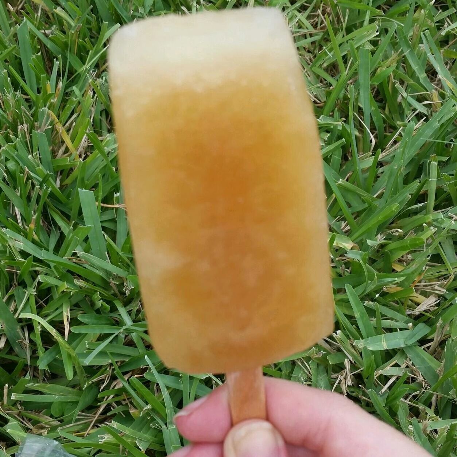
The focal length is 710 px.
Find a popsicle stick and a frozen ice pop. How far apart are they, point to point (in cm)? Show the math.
Popsicle stick: pixel (247, 395), depth ~ 20.8 cm
Frozen ice pop: pixel (221, 189), depth ~ 17.9 cm
Gap in the image plane ~ 5.9 cm
Depth gap = 20.8 - 17.9 = 2.9 cm
Distance = sqrt(gap in the image plane**2 + depth gap**2) = sqrt(5.9**2 + 2.9**2) = 6.6 cm
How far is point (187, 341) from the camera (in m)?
0.185
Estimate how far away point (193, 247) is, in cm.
18.1
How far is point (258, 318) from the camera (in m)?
0.185
